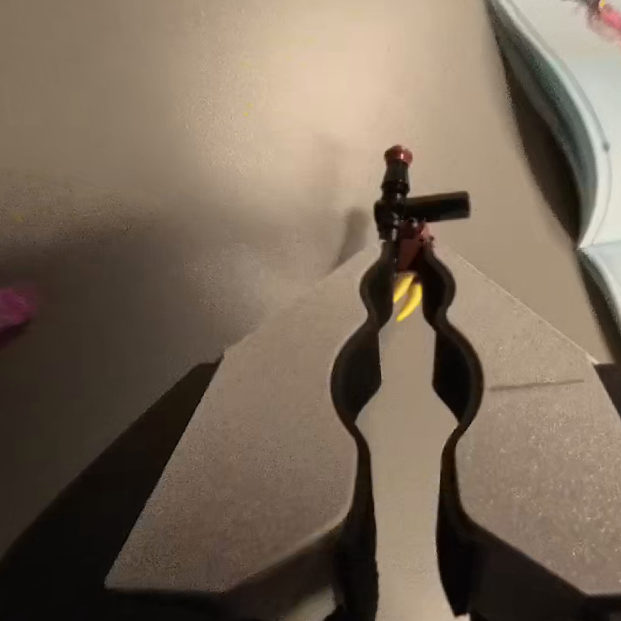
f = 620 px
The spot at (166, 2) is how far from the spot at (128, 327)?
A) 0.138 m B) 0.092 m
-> B
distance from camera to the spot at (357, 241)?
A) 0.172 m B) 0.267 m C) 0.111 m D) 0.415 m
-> A
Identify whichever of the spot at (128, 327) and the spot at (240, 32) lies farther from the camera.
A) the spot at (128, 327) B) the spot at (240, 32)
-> B
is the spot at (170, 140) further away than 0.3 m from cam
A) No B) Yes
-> A
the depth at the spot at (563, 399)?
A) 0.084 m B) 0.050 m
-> A
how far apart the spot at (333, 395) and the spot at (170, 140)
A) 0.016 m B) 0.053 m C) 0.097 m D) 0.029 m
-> C
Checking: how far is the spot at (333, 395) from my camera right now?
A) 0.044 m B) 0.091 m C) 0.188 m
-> B
